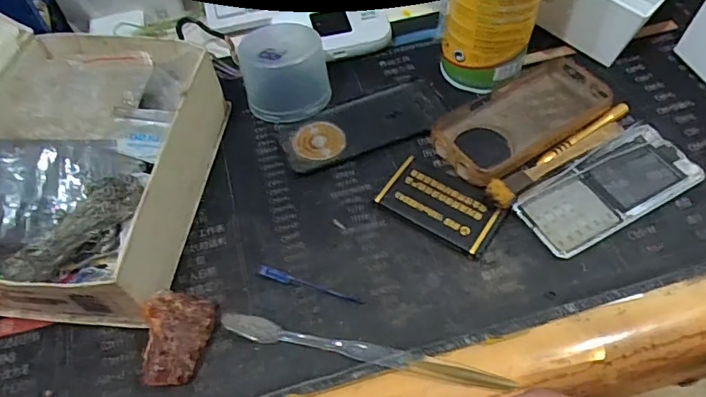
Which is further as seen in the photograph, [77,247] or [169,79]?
[169,79]

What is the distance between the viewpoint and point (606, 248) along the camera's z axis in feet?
1.078

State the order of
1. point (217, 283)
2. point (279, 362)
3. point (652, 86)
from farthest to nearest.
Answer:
point (652, 86) → point (217, 283) → point (279, 362)

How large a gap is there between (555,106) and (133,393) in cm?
34.7

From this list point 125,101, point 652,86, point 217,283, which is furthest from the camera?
point 652,86

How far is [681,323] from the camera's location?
30.2 centimetres

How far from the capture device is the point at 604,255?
1.068 feet

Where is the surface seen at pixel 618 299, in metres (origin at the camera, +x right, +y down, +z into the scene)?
(0.159, 0.060, 0.308)

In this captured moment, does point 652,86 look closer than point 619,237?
No

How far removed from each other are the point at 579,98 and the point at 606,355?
0.199 metres

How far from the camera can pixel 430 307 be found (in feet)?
1.010

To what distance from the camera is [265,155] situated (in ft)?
1.248

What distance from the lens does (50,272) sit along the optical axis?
296mm

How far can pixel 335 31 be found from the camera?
43.4 centimetres

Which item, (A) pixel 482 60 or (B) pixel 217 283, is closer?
(B) pixel 217 283

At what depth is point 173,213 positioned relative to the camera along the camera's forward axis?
1.063 feet

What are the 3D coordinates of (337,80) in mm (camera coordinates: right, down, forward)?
(-13, -97, 428)

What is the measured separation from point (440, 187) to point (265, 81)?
14.7cm

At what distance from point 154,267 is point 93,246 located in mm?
41

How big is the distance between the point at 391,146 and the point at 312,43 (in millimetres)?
97

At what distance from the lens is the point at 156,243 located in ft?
0.992

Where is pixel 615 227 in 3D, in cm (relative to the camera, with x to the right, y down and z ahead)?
(17.0, 1.9, 33.3)

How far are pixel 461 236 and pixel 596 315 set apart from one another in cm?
9.1
